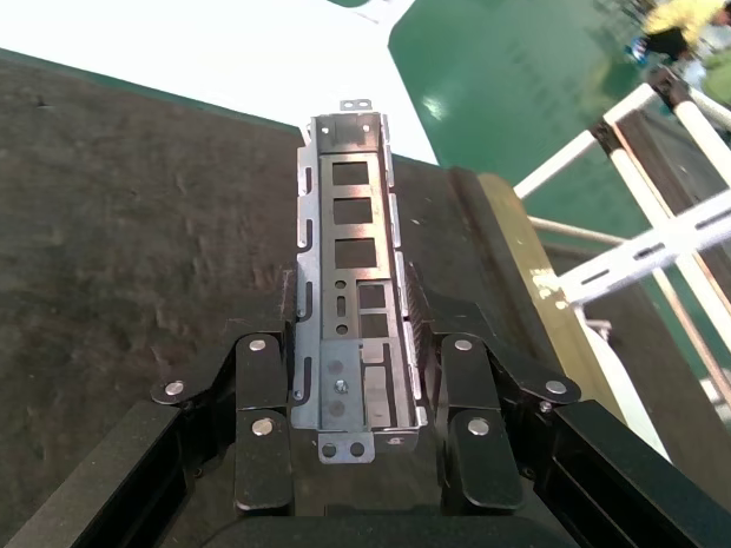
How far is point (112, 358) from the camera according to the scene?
0.16 m

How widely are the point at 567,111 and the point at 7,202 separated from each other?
3.50 meters

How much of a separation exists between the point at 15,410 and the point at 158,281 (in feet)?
0.21

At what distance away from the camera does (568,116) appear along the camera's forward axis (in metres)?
3.23

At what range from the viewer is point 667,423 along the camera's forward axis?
1144 millimetres

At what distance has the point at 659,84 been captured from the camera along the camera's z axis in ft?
2.77

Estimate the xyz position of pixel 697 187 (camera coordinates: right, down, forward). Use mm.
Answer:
(512, -134, 839)

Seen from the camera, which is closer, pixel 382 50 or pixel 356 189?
pixel 356 189

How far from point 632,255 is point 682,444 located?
3.007ft

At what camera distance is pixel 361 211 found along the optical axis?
17.4 cm

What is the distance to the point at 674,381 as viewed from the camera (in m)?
1.27

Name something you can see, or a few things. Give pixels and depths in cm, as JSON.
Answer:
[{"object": "brass-coloured side strip", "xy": [528, 271], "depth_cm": 33.4}, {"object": "container", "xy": [354, 242], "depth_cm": 16.8}]

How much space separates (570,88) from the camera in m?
3.40

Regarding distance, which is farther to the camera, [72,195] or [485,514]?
[72,195]

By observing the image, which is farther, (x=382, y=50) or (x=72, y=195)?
(x=382, y=50)

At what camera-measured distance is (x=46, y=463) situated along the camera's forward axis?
135 mm

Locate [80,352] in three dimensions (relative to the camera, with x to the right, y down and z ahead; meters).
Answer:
(-0.092, 0.025, 0.157)
